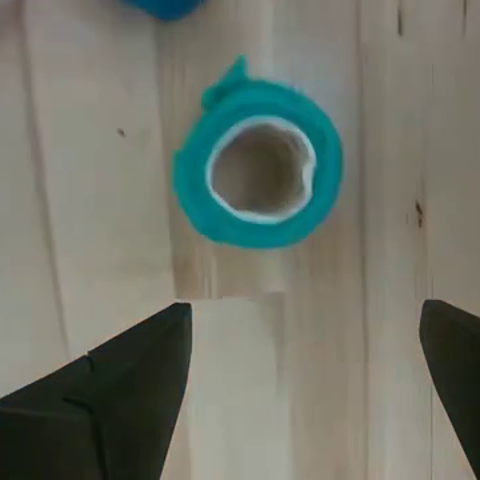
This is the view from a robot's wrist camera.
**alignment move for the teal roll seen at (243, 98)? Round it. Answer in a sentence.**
The alignment correction needed for the teal roll in the tool frame is 2 cm left and 5 cm up.

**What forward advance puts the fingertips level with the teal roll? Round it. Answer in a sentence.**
The forward offset of the teal roll from the gripper's fingertips along the gripper's axis is 2 cm.

